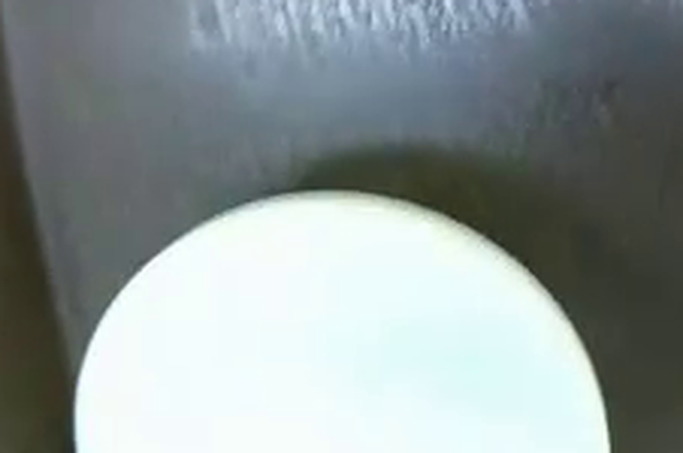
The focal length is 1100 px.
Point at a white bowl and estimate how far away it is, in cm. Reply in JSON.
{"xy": [343, 421], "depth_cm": 21.7}
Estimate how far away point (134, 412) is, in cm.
21.9
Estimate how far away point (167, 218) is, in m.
0.258
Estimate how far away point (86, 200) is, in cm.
25.7
